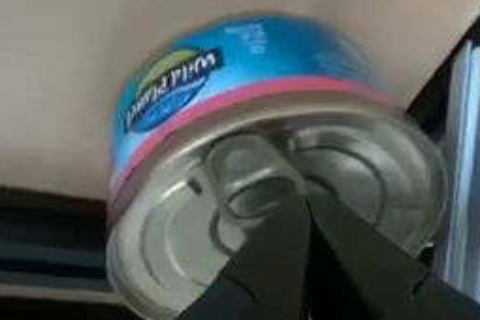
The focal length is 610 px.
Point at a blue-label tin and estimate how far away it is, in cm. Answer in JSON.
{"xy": [255, 57], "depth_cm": 14.2}
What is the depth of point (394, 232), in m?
0.156
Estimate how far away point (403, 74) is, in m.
0.187
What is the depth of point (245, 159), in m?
0.130
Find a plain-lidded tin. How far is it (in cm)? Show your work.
Location: (258, 121)
Opposite edges: (111, 195), (401, 113)
Size in pixels = √((401 - 111)² + (195 - 113)²) = 301 px
True size ≈ 6.8 cm
Depth = focal length × true size / size in pixels = 610 × 6.8 / 301 = 13.8 cm
